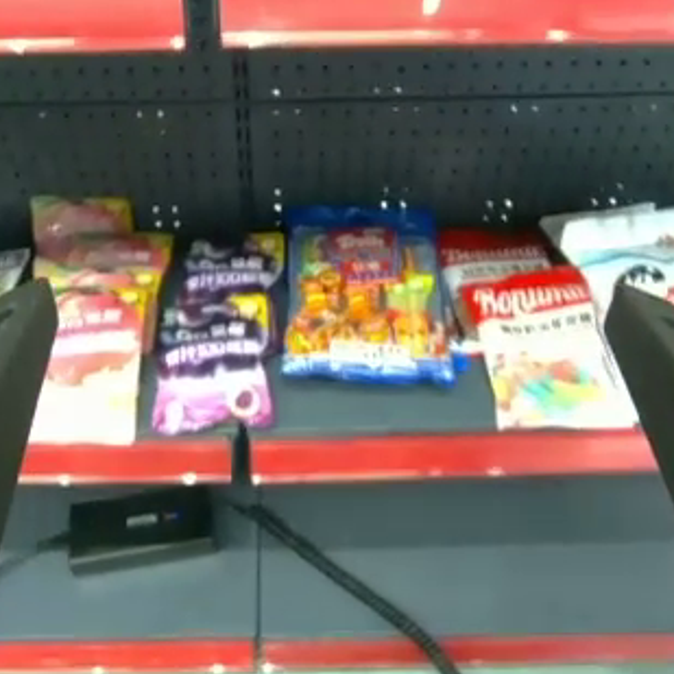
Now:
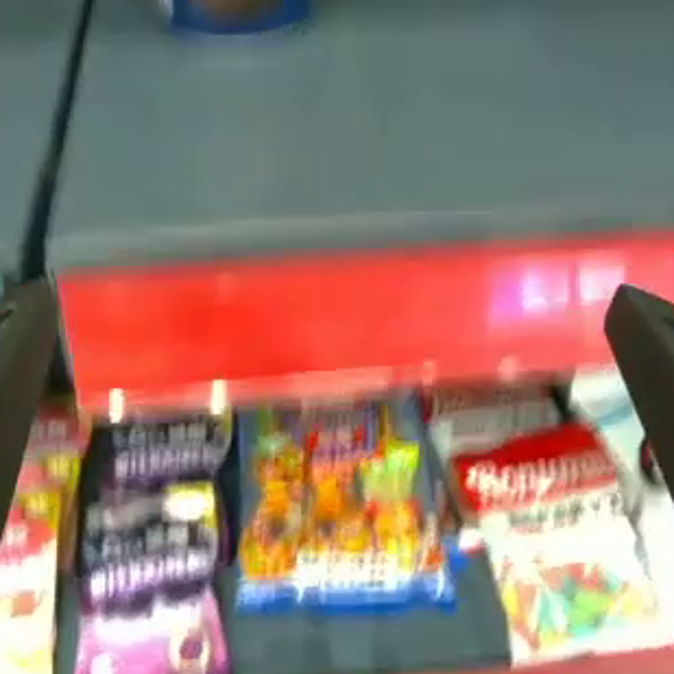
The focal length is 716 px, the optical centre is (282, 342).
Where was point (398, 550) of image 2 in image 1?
[411, 343]
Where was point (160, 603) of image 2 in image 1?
[221, 369]
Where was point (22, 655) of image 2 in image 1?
[114, 396]
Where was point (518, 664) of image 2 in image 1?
[502, 432]
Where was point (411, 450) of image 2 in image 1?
[427, 279]
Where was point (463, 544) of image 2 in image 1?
[464, 349]
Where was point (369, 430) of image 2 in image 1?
[394, 264]
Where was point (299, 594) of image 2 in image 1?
[331, 370]
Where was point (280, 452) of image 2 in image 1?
[321, 274]
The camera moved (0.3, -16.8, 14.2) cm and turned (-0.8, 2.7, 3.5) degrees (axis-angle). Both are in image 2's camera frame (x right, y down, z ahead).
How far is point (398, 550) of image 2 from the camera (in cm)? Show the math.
In image 1: (411, 343)
Lens distortion: small
Corrected for the turn = (411, 343) rotated by (0.8, -2.7, -3.5) degrees = (376, 326)
Shift in y = 326 - 550 = -224 px
Pixels from centre = 326 - 342 = -16 px
Depth = (focal length * move down - pixels from centre * move ahead) / shift = (716 * (-16.8) - (-16) * 14.2) / (-224) = (-12028.8 - (-227.2)) / (-224) = -11801.6 / (-224) = 52.7 cm
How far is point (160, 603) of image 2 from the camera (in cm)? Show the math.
In image 1: (221, 369)
Lens distortion: small
Corrected for the turn = (221, 369) rotated by (0.8, -2.7, -3.5) degrees = (188, 364)
Shift in y = 364 - 603 = -239 px
Pixels from centre = 364 - 342 = 22 px
Depth = (focal length * move down - pixels from centre * move ahead) / shift = (716 * (-16.8) - 22 * 14.2) / (-239) = (-12028.8 - 312.4) / (-239) = -12341.2 / (-239) = 51.6 cm
